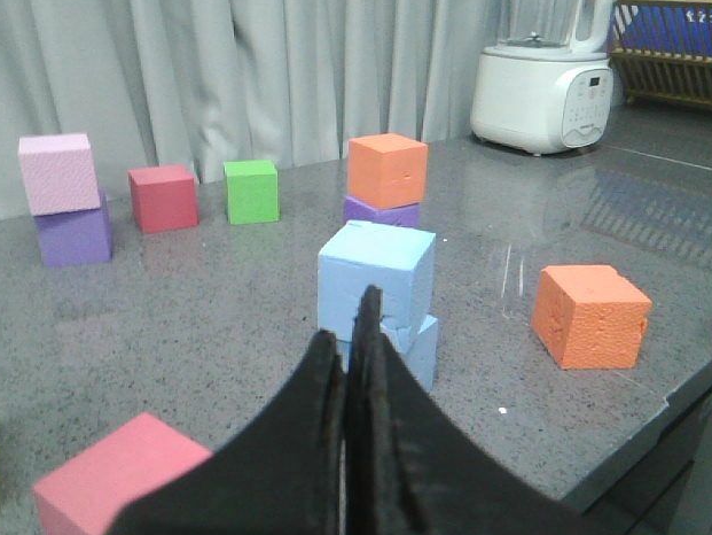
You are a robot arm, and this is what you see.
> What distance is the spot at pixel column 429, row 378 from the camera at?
approx. 0.404m
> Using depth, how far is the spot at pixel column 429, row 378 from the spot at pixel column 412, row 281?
approx. 0.104m
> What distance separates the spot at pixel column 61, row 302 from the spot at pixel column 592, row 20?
approx. 0.936m
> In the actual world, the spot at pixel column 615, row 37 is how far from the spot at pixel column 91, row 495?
approx. 1.495m
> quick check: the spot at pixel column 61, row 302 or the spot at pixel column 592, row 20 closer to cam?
the spot at pixel column 61, row 302
